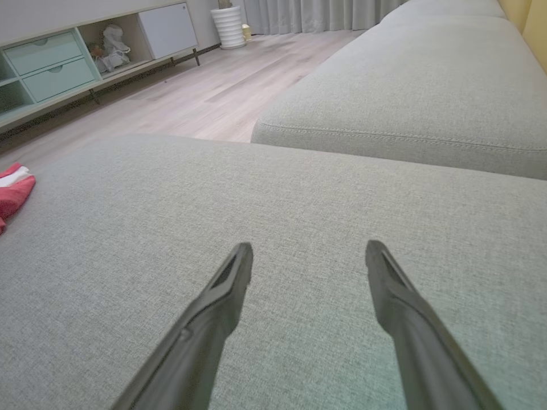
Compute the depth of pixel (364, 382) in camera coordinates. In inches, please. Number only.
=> 5.0
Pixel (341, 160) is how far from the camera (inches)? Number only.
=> 12.8
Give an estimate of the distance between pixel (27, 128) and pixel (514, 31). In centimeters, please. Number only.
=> 272.7
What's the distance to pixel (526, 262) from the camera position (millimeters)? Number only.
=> 160
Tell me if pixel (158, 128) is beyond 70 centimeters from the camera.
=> yes
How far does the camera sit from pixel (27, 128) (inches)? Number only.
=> 81.3
